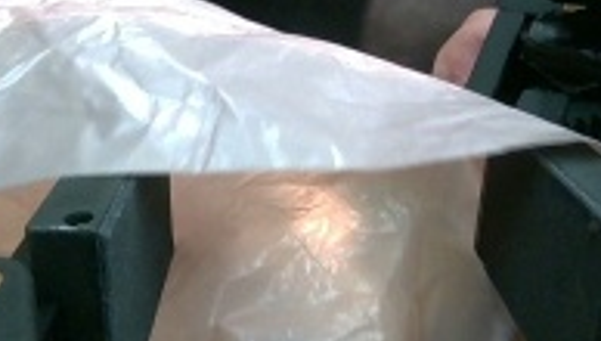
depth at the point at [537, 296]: 3.5 in
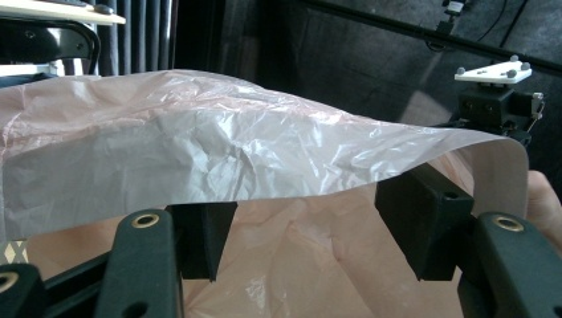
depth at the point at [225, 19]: 56.8 in
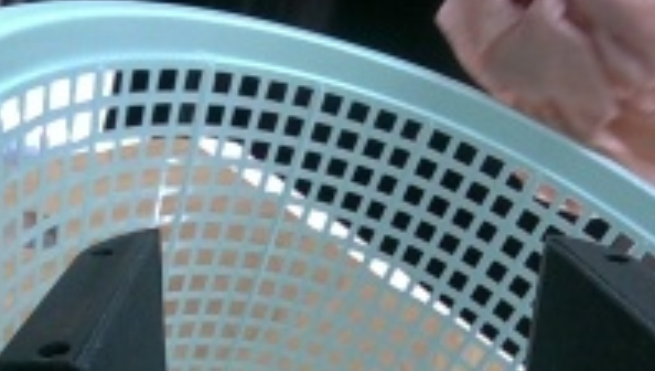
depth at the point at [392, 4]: 58.9 in
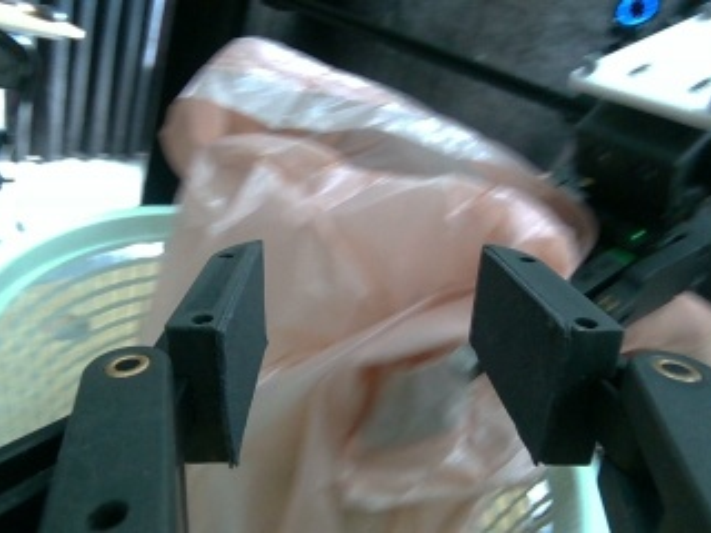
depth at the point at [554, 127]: 47.5 in
